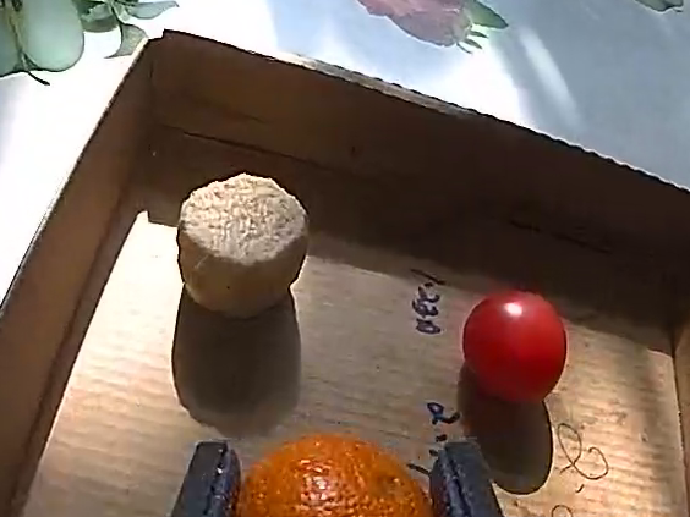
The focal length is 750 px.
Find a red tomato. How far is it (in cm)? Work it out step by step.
Position in the image: (513, 333)
Opposite edges: (515, 291), (515, 401)
Apparent size = 401 − 291 = 110 px
Actual size ≈ 3.0 cm
Distance from the camera = focal length × actual size / apparent size = 750 × 3.0 / 110 = 20.5 cm
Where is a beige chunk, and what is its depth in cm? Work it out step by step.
Position in the image: (241, 229)
Opposite edges: (242, 174), (242, 315)
Apparent size = 315 − 174 = 141 px
Actual size ≈ 3.7 cm
Distance from the camera = focal length × actual size / apparent size = 750 × 3.7 / 141 = 19.7 cm
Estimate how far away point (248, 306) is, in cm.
19.8
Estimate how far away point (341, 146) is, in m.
0.238
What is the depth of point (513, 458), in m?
0.201
